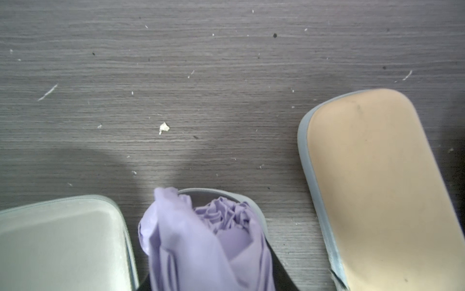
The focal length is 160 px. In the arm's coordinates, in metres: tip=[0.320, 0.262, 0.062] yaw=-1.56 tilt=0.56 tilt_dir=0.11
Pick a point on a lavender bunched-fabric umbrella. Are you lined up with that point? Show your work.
Lavender bunched-fabric umbrella: at (205, 249)
Going straight down, the gripper lands at: (228, 214)
Offset right in the image ≈ -0.006 m
Offset up in the image ≈ 0.008 m (measured parallel to the ground, though from here the point appears below the landing spot)
Image right, in the arm's axes = (cos(yaw), sin(yaw)) = (cos(-1.56), sin(-1.56)) = (0.011, -1.000)
Image up, in the arm's axes = (-sin(yaw), cos(yaw)) = (1.000, 0.011)
Move = offset right × image right + offset up × image up = -0.006 × (0.011, -1.000) + 0.008 × (1.000, 0.011) = (0.008, 0.006) m
New position = tip + move = (0.320, 0.262) + (0.008, 0.006) = (0.328, 0.268) m
Distance to move = √(0.008² + 0.006²) = 0.010 m
Lined up (within 0.02 m)? 0.010 < 0.02, so yes
